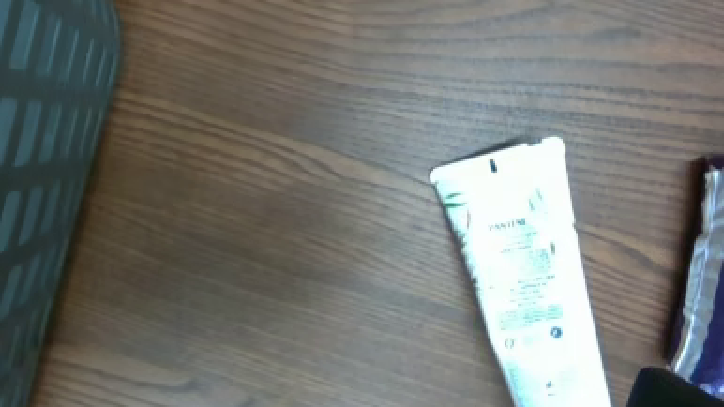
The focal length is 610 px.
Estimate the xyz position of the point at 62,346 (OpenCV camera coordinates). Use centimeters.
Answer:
(-19.2, 9.2, 37.4)

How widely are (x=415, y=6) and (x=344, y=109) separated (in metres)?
0.07

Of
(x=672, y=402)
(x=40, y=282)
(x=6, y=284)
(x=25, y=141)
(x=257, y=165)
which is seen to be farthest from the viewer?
(x=257, y=165)

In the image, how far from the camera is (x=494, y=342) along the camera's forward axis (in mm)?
363

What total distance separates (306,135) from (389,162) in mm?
53

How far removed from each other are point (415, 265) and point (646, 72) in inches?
7.04

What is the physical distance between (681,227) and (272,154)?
0.823 feet

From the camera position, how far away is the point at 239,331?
1.244ft

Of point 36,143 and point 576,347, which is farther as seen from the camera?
point 576,347

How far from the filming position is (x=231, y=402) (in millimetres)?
383

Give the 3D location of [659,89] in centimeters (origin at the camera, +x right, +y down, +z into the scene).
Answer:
(17.5, -6.8, 38.0)

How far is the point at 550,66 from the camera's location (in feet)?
1.23

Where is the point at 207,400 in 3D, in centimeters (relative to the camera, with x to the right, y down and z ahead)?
(-9.9, 12.5, 38.2)

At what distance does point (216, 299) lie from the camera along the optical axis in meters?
0.38

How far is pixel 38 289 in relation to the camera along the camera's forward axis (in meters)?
0.30

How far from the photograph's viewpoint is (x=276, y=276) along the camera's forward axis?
14.85 inches

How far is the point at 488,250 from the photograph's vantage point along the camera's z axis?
1.171 feet

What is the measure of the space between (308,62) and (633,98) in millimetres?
195

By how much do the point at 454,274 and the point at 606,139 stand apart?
121 millimetres

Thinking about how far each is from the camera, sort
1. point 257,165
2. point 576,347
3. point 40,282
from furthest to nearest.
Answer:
point 257,165
point 576,347
point 40,282

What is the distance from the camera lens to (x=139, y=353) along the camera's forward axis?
0.38 metres

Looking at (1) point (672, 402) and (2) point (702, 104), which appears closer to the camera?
(1) point (672, 402)
